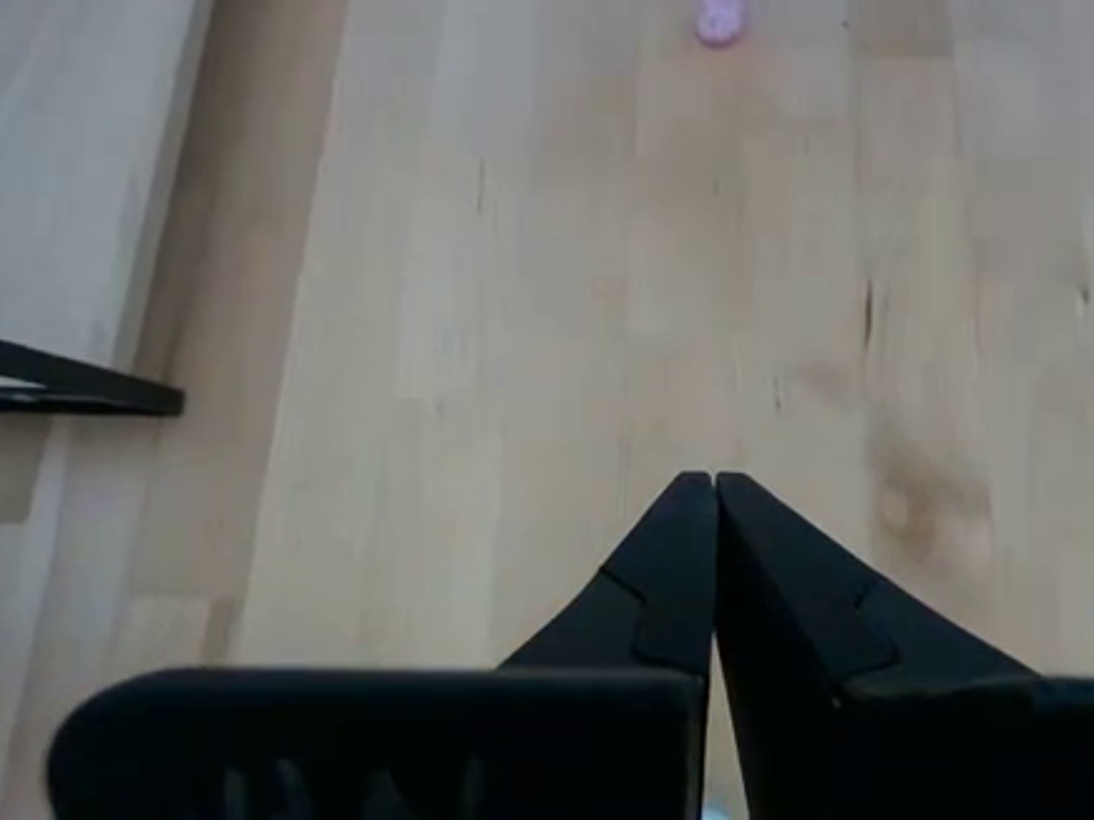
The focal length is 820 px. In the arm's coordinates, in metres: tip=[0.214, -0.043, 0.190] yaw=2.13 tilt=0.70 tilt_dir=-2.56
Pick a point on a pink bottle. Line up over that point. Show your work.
Pink bottle: at (718, 16)
Where the gripper would land: (679, 615)
Offset right in the image ≈ 0.021 m
Offset up in the image ≈ 0.251 m
Image right, in the arm's axes = (cos(yaw), sin(yaw)) = (cos(2.13), sin(2.13)) = (-0.531, 0.848)
Image up, in the arm's axes = (-sin(yaw), cos(yaw)) = (-0.848, -0.531)
Move = offset right · image right + offset up · image up = 0.021 · (-0.531, 0.848) + 0.251 · (-0.848, -0.531) = (-0.224, -0.115) m
Target = tip + move = (0.214, -0.043) + (-0.224, -0.115) = (-0.010, -0.158) m
Distance to move = √((-0.224)² + (-0.115)²) = 0.252 m
Lined up before the move (within 0.02 m)? 0.252 ≥ 0.02, so no
